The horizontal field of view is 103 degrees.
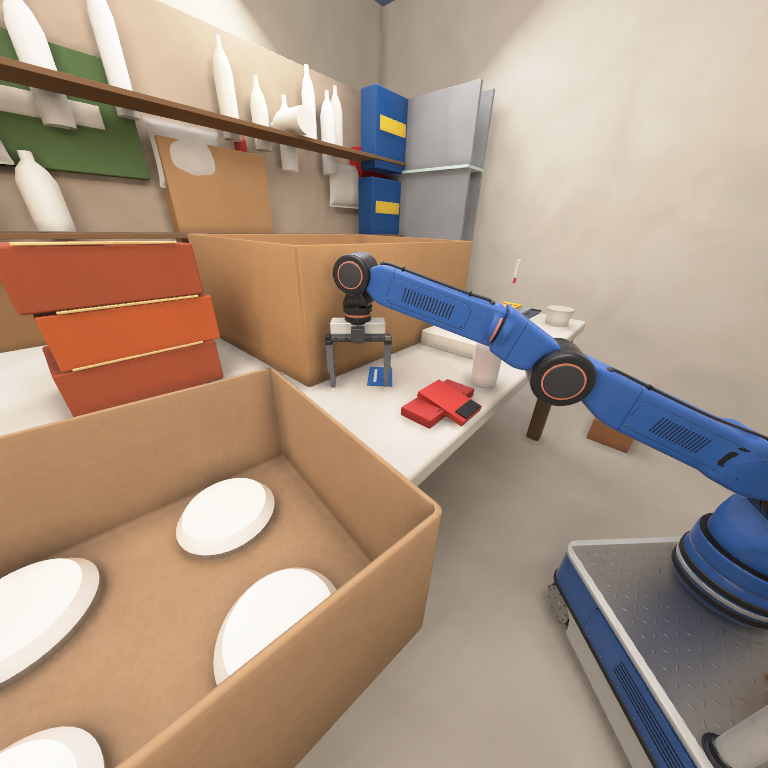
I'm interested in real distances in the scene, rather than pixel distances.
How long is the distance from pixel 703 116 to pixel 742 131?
18.8 centimetres

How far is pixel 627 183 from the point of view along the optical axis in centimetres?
178.6

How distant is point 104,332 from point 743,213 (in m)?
2.690

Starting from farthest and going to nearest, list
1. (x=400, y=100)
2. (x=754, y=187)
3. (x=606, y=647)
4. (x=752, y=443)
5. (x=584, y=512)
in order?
(x=400, y=100) → (x=754, y=187) → (x=584, y=512) → (x=606, y=647) → (x=752, y=443)

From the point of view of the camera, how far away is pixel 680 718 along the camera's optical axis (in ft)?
1.885

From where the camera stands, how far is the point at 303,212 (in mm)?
2187

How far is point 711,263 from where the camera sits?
5.482 ft

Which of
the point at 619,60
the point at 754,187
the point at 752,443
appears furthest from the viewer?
the point at 619,60

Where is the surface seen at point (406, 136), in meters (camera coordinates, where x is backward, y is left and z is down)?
(-2.276, -0.170, -1.865)

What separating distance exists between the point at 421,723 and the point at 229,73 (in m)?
2.691

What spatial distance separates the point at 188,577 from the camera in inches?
14.07

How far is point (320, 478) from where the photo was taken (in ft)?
1.426

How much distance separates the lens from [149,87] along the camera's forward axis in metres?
1.424

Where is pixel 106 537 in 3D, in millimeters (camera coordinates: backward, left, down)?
(-399, 367, 203)

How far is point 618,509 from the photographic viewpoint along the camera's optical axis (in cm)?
133.8

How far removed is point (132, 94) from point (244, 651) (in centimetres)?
185.6

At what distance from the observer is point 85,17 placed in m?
1.230

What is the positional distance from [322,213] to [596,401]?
7.643 ft

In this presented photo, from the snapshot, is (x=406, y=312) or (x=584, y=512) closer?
(x=406, y=312)

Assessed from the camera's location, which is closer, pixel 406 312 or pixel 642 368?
pixel 406 312

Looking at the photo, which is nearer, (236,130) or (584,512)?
(584,512)

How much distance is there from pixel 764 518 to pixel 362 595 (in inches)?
38.70

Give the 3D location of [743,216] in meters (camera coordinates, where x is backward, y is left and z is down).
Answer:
(-1.547, -1.842, -0.858)
